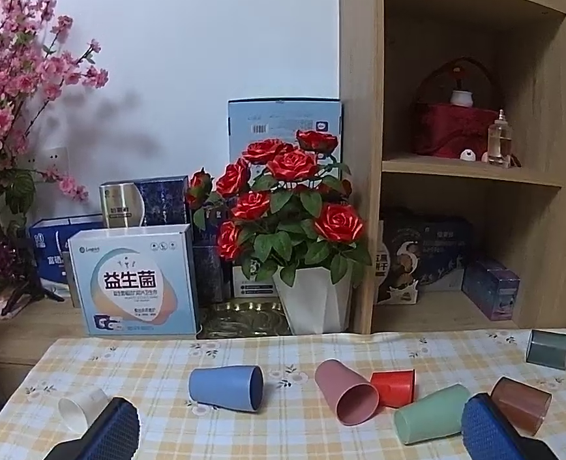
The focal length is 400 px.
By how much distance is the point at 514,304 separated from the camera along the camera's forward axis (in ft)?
2.858

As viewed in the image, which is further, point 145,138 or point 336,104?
point 145,138

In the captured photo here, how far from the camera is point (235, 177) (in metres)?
0.690

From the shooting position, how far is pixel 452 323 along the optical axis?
880 millimetres

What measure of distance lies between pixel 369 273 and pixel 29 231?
3.052ft

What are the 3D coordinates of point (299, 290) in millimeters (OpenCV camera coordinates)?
(31, 115, 756)

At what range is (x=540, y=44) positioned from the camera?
0.707 metres

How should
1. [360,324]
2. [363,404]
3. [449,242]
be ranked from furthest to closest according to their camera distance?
[449,242]
[360,324]
[363,404]

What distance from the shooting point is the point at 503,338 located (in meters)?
0.756

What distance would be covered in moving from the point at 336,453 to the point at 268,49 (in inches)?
36.29

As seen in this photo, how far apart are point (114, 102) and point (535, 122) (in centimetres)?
106.4

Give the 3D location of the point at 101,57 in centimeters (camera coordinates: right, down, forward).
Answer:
(-50.2, -49.3, 96.8)

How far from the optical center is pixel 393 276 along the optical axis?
965mm

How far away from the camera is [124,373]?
668 mm

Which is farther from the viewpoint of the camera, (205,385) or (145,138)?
(145,138)

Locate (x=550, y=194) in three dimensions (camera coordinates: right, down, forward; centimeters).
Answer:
(57.7, -9.7, 73.6)

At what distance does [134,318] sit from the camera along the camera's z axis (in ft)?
2.774

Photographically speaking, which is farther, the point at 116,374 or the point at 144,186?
the point at 144,186

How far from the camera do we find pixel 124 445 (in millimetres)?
93

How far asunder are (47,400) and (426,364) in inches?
27.53

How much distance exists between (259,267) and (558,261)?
651 mm

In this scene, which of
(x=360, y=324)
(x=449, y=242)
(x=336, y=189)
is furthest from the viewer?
(x=449, y=242)

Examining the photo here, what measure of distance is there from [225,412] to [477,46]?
1.058 m
